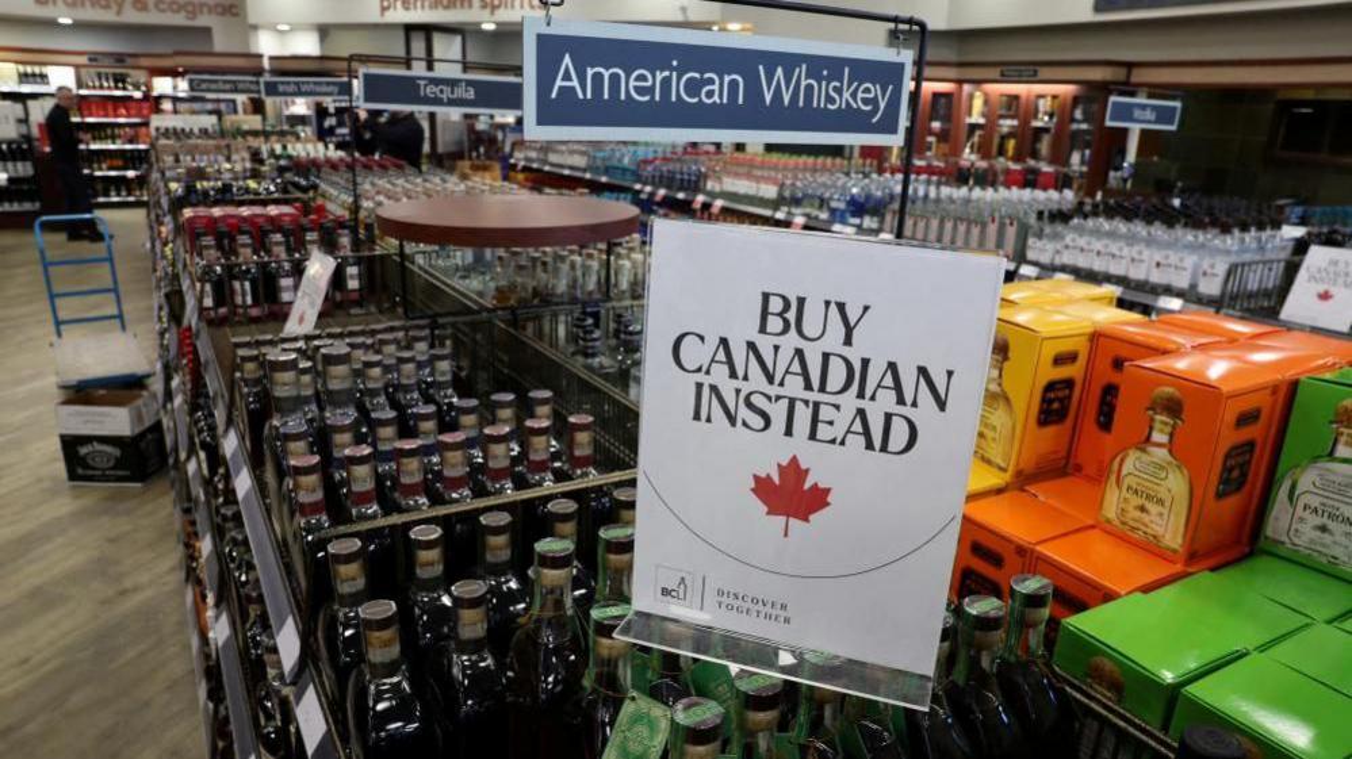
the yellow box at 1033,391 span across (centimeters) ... 12
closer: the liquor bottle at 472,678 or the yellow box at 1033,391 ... liquor bottle
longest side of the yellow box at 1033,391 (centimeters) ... 23
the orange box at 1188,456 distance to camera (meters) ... 1.24
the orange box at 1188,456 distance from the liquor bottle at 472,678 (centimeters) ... 82
